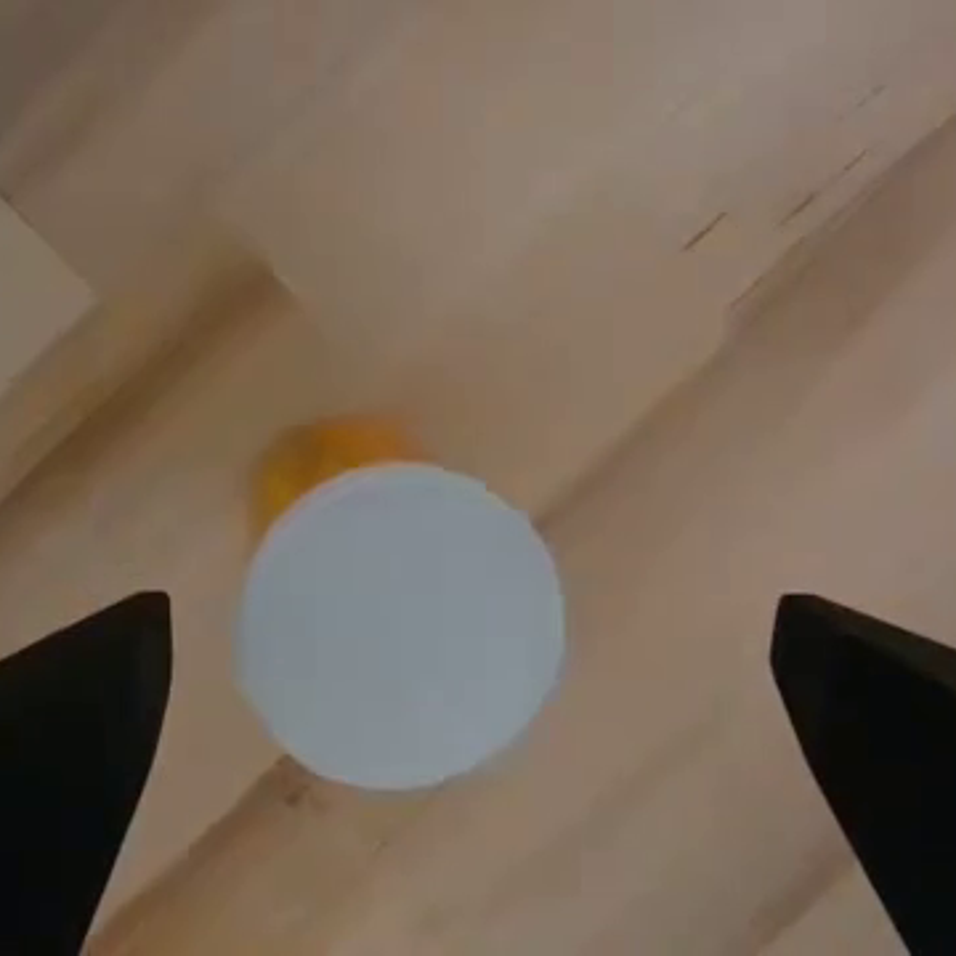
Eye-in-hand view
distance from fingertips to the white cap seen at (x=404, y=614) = 11mm
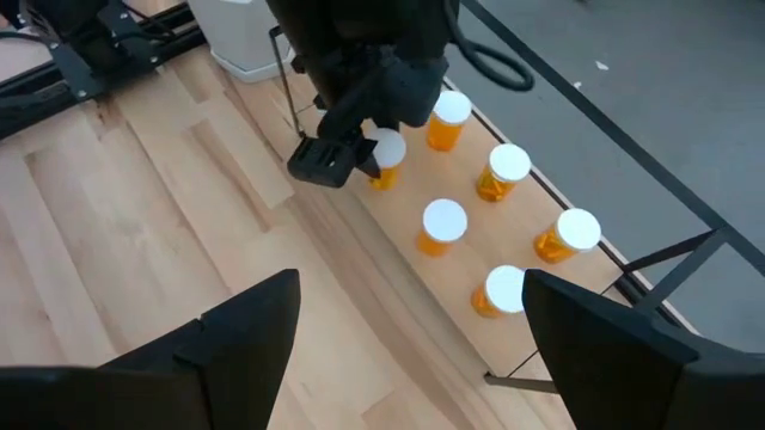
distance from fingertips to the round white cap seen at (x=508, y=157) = 349mm
